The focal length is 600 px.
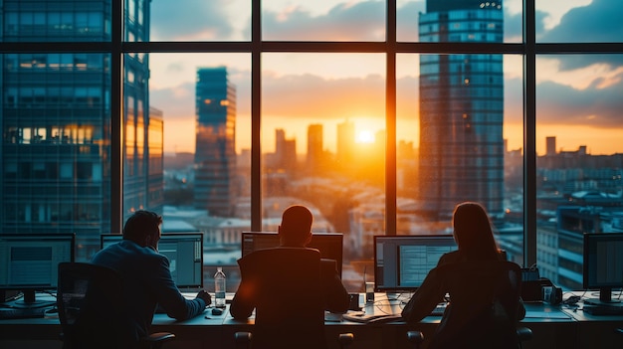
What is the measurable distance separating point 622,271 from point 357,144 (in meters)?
2.11

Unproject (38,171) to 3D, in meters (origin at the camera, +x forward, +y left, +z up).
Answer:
(4.86, 2.21, 0.02)

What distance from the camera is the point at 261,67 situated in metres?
4.82

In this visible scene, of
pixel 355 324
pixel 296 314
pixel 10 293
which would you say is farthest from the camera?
pixel 10 293

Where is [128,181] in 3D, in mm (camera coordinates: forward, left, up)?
(4902, 1489, -57)

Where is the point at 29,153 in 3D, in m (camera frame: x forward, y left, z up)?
(4.88, 2.29, 0.17)

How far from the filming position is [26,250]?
13.3 feet

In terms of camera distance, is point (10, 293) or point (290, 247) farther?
point (10, 293)

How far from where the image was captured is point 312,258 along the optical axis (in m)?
2.90

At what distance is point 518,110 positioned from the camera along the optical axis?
4918 mm

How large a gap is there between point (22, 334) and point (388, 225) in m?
2.69

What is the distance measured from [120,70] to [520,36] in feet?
10.7

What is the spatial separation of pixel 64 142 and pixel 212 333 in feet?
7.19

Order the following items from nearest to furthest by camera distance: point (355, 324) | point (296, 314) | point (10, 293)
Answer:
point (296, 314), point (355, 324), point (10, 293)

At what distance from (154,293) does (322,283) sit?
3.06ft

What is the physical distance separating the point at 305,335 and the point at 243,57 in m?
2.63

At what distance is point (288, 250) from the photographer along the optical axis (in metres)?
2.89

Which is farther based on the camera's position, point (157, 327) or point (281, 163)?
point (281, 163)

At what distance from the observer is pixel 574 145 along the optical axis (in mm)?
4945

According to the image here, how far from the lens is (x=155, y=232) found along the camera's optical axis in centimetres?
346

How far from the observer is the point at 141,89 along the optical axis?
4.88 metres

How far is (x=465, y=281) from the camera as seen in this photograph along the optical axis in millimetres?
2951

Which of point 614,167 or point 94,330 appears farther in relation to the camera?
point 614,167
